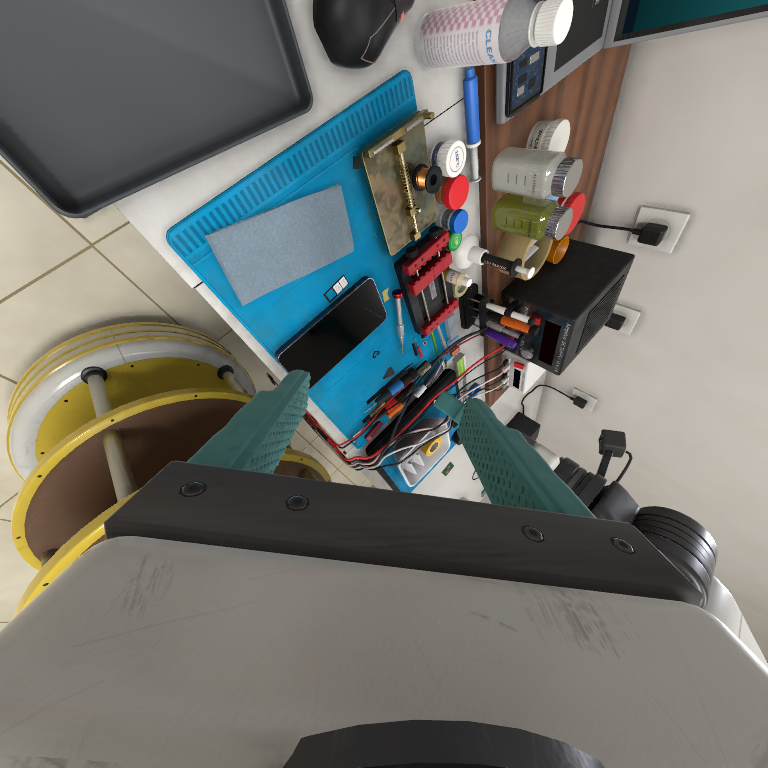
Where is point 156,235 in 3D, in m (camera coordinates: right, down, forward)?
(-0.178, -0.116, 0.250)

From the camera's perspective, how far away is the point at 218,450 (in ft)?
0.31

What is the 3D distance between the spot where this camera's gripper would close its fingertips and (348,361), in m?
0.28

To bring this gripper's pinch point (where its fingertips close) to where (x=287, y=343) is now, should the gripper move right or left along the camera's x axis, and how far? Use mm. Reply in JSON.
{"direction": "left", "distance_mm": 113}

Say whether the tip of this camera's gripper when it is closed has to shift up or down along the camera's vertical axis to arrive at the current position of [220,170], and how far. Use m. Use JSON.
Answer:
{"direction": "up", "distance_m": 0.182}

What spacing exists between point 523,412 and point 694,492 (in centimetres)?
59.7

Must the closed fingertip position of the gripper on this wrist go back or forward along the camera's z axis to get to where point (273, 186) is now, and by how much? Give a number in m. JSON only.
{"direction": "forward", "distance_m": 0.097}

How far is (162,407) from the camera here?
2.176ft

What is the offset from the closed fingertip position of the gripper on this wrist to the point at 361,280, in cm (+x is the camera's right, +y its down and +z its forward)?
(-2.9, -14.0, 21.1)

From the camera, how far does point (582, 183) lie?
633 millimetres

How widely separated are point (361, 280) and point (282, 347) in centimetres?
12.7

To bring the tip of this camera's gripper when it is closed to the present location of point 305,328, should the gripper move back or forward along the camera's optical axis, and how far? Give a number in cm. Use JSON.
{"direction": "forward", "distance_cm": 19.1}

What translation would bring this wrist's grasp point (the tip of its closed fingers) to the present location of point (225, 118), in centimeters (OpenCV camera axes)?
(-12.0, -21.0, 5.4)

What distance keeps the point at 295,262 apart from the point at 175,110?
0.14 metres

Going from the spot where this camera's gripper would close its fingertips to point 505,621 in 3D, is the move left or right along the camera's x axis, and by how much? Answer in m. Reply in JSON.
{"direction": "right", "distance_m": 0.017}

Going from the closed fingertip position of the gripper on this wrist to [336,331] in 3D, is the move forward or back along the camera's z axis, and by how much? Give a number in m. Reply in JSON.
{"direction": "forward", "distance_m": 0.219}

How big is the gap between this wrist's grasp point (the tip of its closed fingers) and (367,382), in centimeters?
33.2

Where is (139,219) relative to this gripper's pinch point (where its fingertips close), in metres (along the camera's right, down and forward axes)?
(-0.184, -0.134, 0.053)

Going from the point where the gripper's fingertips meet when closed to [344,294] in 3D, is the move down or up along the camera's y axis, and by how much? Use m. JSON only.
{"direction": "up", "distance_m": 0.121}

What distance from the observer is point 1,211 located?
67.6 centimetres
